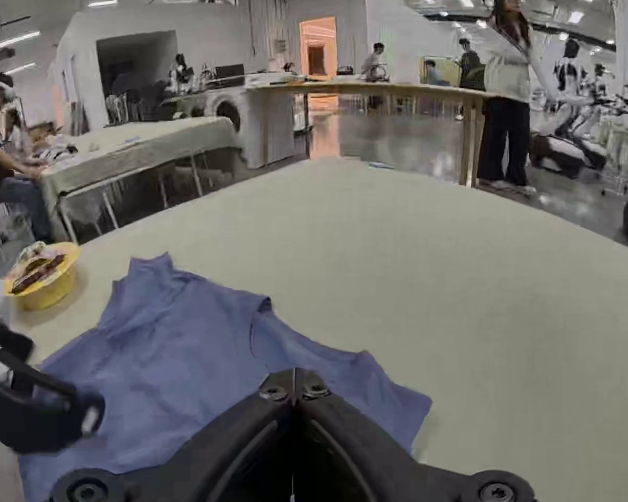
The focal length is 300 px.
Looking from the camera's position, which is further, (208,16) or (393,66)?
(208,16)

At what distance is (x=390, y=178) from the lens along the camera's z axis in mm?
935

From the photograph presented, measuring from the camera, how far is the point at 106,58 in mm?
4303

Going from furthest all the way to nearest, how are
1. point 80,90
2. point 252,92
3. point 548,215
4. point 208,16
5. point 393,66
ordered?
point 208,16 → point 80,90 → point 252,92 → point 393,66 → point 548,215

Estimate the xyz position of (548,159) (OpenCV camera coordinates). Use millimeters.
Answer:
(2605, -980, 2548)

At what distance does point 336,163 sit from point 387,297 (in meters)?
0.759

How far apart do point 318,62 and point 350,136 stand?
3968 millimetres

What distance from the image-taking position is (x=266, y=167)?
2570mm

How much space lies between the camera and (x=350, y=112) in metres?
6.098

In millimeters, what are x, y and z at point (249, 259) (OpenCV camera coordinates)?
(-120, 17, 552)

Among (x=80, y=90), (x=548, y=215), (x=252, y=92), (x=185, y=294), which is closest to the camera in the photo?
(x=185, y=294)

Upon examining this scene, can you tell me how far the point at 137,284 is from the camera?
45.4 cm

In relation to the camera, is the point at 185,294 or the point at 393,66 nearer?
the point at 185,294

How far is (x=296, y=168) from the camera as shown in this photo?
1.057 metres

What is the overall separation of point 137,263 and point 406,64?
1810mm

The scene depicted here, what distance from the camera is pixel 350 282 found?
19.01 inches

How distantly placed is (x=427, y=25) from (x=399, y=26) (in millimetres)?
713

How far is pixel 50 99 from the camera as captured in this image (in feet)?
12.595

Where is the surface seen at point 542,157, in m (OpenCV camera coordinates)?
(2.555, -1.015, 2.591)

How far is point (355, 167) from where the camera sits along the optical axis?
104.0cm

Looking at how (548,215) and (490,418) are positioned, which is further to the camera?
(548,215)

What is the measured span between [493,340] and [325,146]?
3.354 metres

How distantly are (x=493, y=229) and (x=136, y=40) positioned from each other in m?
7.272
